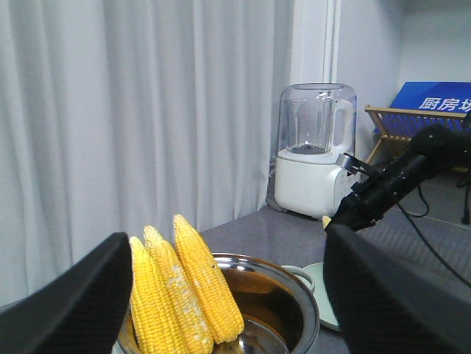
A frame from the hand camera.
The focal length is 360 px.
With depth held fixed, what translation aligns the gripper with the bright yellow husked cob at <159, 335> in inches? left 2.8 and down 10.2
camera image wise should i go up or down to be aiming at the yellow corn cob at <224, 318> down
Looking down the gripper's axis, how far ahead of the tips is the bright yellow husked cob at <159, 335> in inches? 8.2
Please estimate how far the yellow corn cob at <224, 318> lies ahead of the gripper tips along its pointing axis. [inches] 10.4
